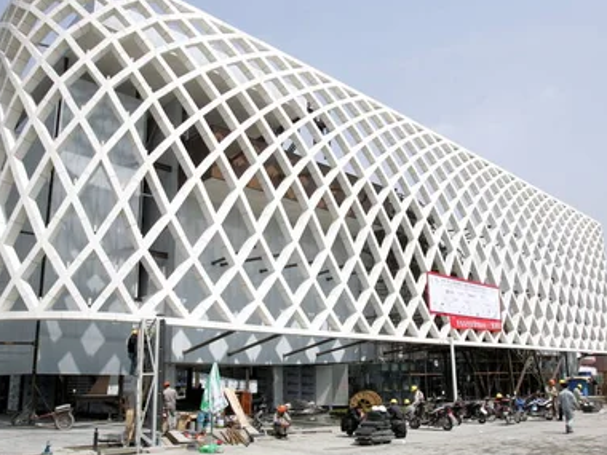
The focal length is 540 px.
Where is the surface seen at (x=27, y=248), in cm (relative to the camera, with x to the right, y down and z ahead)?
(-1201, 93, 2366)

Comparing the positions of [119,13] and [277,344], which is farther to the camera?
[277,344]

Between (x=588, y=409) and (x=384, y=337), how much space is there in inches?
473

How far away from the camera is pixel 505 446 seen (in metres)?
14.6

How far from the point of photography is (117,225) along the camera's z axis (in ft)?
77.2

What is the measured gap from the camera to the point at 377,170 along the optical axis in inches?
1240

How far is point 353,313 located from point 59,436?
47.8 ft

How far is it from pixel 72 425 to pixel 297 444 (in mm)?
9182

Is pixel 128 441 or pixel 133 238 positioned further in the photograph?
pixel 133 238

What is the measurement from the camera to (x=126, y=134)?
79.1ft

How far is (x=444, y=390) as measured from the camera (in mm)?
36606

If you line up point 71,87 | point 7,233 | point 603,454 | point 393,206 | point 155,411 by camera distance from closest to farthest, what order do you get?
point 603,454, point 155,411, point 7,233, point 71,87, point 393,206

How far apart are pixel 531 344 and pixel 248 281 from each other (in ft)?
85.5

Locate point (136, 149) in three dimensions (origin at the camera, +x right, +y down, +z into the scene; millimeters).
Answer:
(-6592, -3067, 21695)

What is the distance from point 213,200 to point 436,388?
20258mm

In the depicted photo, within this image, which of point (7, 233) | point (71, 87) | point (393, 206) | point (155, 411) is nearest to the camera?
point (155, 411)

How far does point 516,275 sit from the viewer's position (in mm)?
40878

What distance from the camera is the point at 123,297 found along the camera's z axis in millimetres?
19673

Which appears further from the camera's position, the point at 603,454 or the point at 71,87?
the point at 71,87

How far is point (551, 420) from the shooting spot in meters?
24.4

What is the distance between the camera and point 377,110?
34217 mm

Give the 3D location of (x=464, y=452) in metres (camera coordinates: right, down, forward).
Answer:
(4.07, 5.71, 13.41)

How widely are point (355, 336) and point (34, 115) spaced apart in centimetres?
1662
